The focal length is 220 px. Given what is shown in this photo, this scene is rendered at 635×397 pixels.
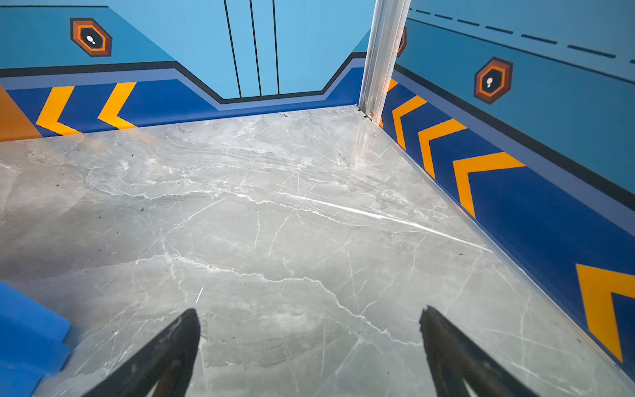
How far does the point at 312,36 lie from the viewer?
38.9 cm

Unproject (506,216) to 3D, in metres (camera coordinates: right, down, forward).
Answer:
(0.239, 0.028, 0.271)

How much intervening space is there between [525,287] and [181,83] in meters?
0.510

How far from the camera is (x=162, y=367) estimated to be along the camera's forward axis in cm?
7.2

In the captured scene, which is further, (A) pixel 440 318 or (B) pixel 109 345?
(B) pixel 109 345

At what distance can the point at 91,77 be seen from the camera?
0.336m

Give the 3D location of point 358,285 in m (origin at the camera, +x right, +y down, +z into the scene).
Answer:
(0.042, 0.076, 0.193)

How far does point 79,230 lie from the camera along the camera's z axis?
0.222 m

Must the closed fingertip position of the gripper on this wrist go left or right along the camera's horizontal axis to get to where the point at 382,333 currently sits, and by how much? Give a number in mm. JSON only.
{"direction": "right", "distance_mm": 55}

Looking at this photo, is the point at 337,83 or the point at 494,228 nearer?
the point at 494,228

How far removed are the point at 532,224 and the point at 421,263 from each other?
0.149 metres

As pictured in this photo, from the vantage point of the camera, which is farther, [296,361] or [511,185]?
[511,185]

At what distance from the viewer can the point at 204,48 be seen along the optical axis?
35.5 centimetres

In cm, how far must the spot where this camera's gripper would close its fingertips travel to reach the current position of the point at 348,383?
9.0

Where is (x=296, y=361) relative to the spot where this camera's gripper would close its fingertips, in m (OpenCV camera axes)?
(-0.008, 0.060, 0.059)

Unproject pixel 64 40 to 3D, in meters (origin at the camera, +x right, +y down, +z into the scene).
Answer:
(-0.335, -0.192, 0.303)

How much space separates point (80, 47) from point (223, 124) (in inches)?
8.05

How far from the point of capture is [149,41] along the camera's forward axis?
0.330 metres

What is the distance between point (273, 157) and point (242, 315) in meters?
0.198

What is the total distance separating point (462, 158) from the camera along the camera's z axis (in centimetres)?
31.5

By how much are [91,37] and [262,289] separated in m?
0.402

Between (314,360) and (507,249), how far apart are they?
0.275 m

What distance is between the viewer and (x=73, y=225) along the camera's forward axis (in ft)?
0.743

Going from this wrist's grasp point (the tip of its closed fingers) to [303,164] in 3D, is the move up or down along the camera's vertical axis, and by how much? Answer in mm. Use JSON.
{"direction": "up", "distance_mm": 85}

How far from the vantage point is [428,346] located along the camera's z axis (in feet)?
0.292

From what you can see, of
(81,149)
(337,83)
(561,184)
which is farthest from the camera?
(337,83)

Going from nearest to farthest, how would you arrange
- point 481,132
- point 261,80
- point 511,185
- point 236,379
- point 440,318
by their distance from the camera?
1. point 440,318
2. point 236,379
3. point 511,185
4. point 481,132
5. point 261,80
